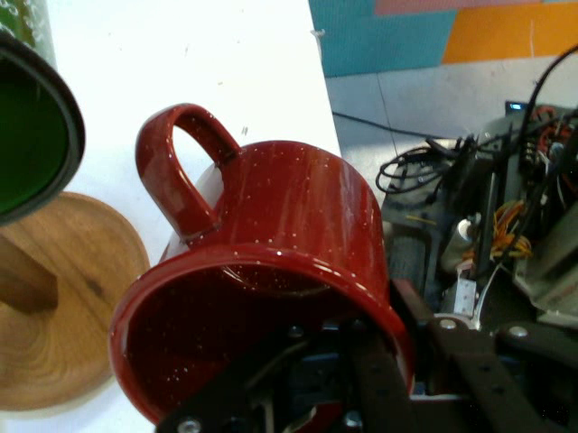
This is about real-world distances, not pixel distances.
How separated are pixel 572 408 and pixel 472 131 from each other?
3.336ft

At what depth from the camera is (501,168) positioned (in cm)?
70.2

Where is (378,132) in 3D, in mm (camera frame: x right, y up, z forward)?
(177, 167, 1083)

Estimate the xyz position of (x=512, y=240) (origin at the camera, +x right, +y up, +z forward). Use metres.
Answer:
(0.257, -0.028, 0.635)

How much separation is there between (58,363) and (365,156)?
79.8cm

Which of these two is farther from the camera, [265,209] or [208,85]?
[208,85]

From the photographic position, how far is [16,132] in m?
0.180

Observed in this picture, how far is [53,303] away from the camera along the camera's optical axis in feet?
1.193

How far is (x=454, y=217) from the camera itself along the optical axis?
2.649 feet

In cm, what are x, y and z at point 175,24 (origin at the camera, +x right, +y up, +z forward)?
(-9.7, 16.3, 46.9)

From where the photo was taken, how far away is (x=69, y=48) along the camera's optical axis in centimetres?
46.2

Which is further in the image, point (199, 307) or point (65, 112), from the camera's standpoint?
point (199, 307)

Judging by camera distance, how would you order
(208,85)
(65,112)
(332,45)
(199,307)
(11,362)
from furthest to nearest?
(332,45), (208,85), (11,362), (199,307), (65,112)

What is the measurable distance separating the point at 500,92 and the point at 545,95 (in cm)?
11.1

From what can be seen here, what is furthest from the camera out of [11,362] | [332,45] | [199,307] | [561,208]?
[332,45]

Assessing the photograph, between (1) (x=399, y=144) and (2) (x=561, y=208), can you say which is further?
(1) (x=399, y=144)

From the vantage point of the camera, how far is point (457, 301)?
0.618 meters

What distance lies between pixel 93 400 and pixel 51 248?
109 mm

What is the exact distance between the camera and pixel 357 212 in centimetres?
17.1

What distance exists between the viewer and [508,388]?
0.341 ft

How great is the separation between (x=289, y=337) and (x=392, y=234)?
0.739 metres

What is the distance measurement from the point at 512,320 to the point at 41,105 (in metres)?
0.653

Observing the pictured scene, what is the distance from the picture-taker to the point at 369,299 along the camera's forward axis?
13.7cm
